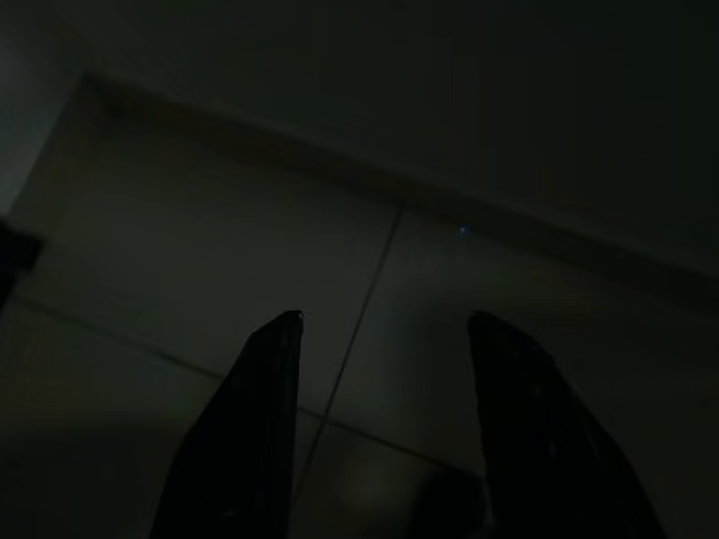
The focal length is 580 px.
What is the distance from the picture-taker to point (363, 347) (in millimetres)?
659

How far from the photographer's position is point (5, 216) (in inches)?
26.13

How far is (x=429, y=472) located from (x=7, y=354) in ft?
1.667

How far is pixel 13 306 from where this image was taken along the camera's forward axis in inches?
27.14

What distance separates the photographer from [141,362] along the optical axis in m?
0.676

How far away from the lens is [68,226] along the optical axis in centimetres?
71.9

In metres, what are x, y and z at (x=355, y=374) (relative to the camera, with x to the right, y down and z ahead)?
(-0.004, 0.116, 0.651)

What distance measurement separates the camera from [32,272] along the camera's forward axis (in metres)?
0.703

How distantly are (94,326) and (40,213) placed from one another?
0.524ft

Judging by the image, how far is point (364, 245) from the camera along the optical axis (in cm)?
69.1

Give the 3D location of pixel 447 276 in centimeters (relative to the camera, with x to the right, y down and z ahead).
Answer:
(10.2, 0.8, 67.9)

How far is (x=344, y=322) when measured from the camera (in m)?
0.667

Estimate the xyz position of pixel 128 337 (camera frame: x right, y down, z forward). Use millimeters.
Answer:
(-275, 80, 687)

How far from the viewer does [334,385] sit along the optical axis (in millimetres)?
649

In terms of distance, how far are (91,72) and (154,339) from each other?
328mm
